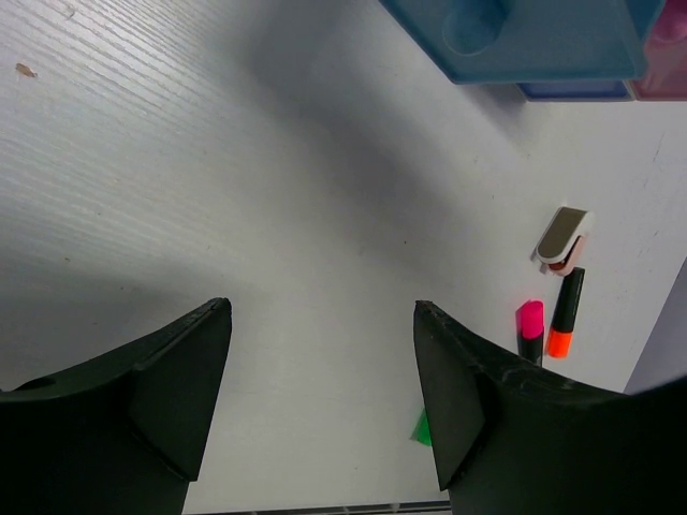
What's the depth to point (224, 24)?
8.0 in
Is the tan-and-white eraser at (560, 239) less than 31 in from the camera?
Yes
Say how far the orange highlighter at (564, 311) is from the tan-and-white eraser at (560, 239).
4.3 in
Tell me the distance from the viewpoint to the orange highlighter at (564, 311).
18.4 in
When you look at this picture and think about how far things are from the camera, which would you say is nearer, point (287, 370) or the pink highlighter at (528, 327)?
Point (287, 370)
